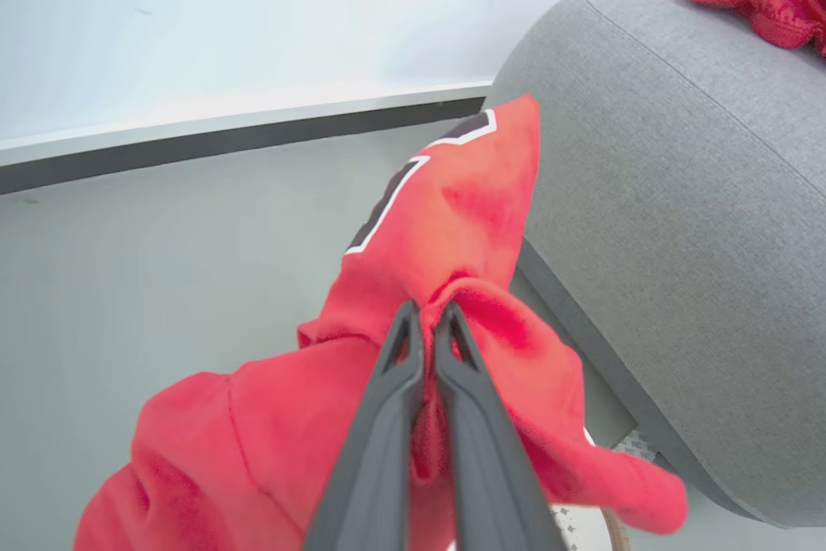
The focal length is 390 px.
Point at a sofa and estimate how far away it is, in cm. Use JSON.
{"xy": [706, 258], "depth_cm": 31.5}
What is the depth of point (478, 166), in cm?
13.8
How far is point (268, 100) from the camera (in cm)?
55.2
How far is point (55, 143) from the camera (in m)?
0.436
